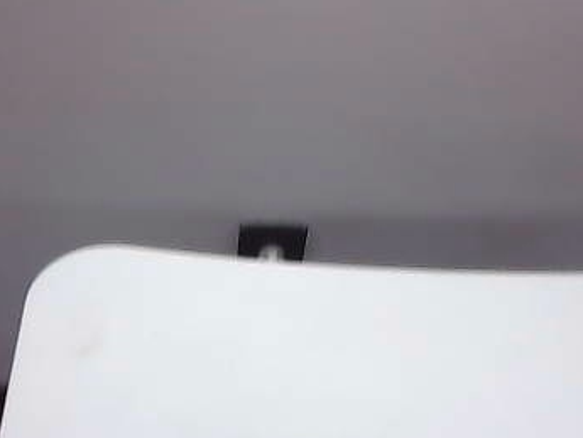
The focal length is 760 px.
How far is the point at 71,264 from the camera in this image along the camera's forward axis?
0.491 meters

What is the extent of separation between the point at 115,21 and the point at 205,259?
320 mm

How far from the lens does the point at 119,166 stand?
0.845m

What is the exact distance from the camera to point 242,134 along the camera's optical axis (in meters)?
0.827

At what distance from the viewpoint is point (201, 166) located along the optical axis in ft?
2.805

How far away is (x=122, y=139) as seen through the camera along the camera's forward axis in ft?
2.686

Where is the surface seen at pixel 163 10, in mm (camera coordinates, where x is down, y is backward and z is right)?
(-195, -719, -120)

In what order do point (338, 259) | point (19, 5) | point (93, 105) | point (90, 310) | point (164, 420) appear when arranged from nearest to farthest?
point (164, 420)
point (90, 310)
point (19, 5)
point (93, 105)
point (338, 259)

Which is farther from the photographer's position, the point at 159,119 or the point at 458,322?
the point at 159,119

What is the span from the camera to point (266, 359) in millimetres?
453

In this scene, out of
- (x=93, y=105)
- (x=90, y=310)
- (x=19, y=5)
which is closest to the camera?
(x=90, y=310)

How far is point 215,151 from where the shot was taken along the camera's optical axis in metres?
0.841

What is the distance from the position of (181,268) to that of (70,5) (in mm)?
335

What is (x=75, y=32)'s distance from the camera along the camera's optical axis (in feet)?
2.384

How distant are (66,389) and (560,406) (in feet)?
0.928

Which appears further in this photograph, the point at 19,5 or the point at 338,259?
the point at 338,259

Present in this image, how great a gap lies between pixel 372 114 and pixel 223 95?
0.161 m

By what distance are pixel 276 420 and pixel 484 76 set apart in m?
0.505

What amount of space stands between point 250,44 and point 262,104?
72mm

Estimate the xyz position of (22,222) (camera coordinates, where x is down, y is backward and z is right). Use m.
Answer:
(0.004, -0.890, -0.309)

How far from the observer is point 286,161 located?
2.819ft

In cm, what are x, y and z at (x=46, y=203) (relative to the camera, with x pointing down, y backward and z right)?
(-1.7, -87.2, -27.6)

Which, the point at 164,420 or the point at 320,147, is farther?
the point at 320,147
